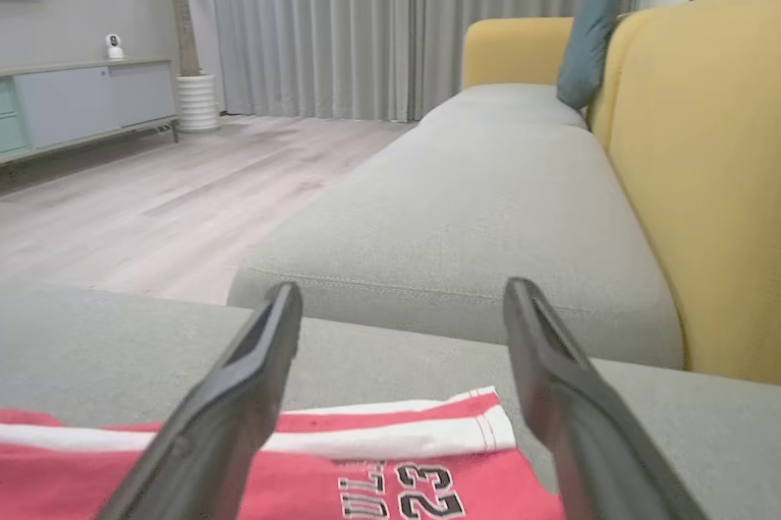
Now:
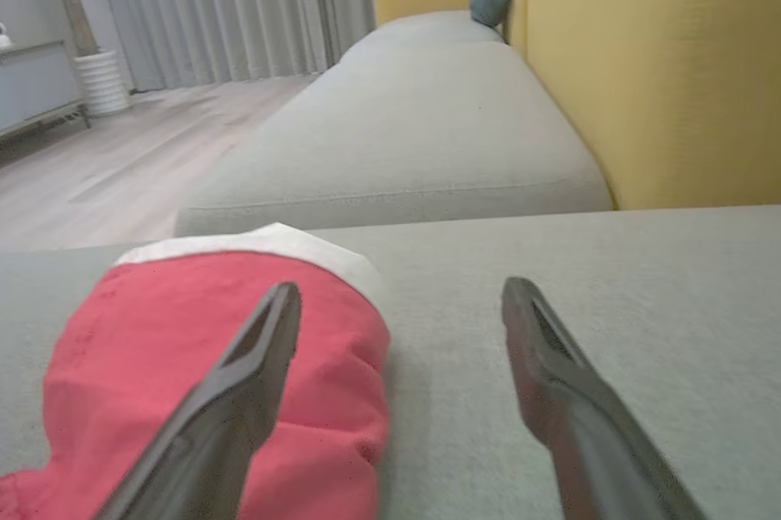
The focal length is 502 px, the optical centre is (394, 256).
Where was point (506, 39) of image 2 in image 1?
[589, 125]
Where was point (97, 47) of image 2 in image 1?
[199, 69]
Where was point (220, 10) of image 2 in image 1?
[316, 51]
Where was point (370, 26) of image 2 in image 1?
[455, 88]
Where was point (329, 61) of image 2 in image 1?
[410, 113]
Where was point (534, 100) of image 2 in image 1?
[611, 207]
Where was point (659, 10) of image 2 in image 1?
[764, 163]
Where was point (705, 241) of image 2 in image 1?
out of view
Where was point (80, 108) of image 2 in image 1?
[173, 122]
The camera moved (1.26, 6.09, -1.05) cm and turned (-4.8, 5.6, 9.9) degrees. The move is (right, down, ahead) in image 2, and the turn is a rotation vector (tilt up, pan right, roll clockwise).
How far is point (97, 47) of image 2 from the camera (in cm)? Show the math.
Same point in image 1: (199, 69)
Lens distortion: small
Without the rotation = (199, 69) rotated by (4.8, -5.6, -9.9) degrees = (96, 54)
Shift in y = 54 - 47 = 7 px, too small to triangulate
Estimated depth ≈ 317.2 cm
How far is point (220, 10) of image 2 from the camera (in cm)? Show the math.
Same point in image 1: (316, 51)
Lens distortion: small
Without the rotation = (316, 51) rotated by (4.8, -5.6, -9.9) degrees = (221, 17)
Shift in y = 17 - 10 = 7 px, too small to triangulate
Estimated depth ≈ 352.4 cm
